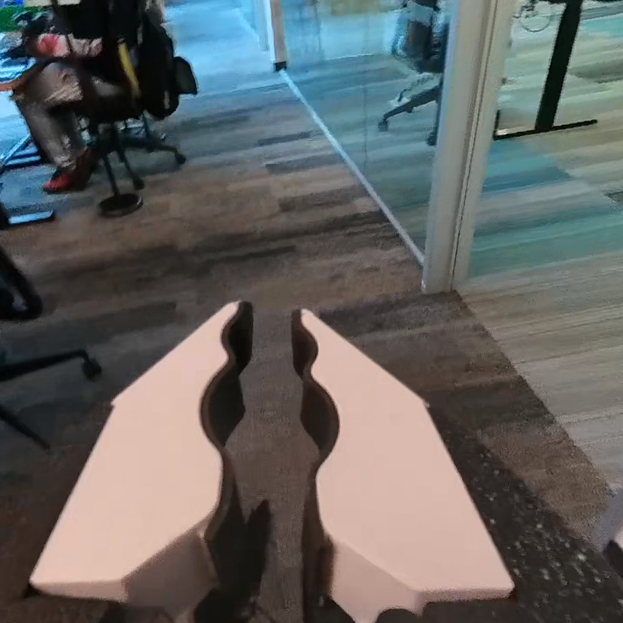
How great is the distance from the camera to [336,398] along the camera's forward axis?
0.097 m

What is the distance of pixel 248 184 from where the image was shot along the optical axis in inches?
106.70

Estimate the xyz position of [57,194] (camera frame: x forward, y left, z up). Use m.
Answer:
(2.824, 1.541, 0.687)

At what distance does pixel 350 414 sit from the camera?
0.303 feet

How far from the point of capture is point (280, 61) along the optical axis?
4720mm

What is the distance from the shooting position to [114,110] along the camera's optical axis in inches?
103.94

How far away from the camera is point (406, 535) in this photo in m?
0.069

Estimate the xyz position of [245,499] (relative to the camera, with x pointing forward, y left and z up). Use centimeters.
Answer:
(112.4, 16.8, -47.0)

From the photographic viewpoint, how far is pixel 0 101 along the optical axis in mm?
4394

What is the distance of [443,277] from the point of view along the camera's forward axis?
173.6 cm

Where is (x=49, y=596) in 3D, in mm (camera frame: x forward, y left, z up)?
(56, 34, -37)

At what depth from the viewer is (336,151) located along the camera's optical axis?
298.4cm
